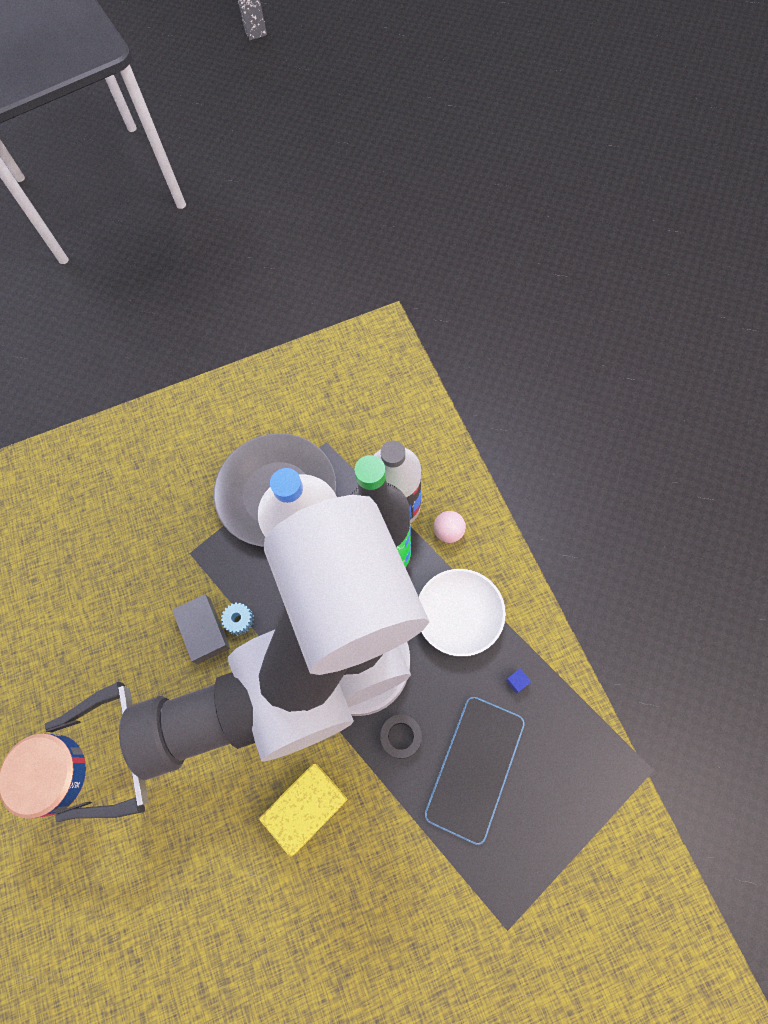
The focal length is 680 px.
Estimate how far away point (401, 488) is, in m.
0.853
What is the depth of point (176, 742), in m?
0.712
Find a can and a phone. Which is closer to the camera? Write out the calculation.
Can: pixel (42, 775), depth ≈ 72.8 cm
Phone: pixel (474, 770), depth ≈ 84.0 cm
Depths: 72.8 < 84.0
Closer: can
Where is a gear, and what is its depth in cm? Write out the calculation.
Position in the image: (231, 617)
Edges: (226, 608), (248, 630)
Size in the image = sqrt((248 - 226)^2 + (630 - 608)^2) = 31 px
Actual size ≈ 4.3 cm
Depth = focal length * actual size / size in the image = 680 * 4.3 / 31 = 94.3 cm
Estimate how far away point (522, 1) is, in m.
2.311
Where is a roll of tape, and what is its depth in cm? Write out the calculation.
Position in the image: (390, 725)
Edges: (401, 715), (401, 758)
Size in the image = 758 - 715 = 43 px
Actual size ≈ 5.1 cm
Depth = focal length * actual size / size in the image = 680 * 5.1 / 43 = 80.7 cm
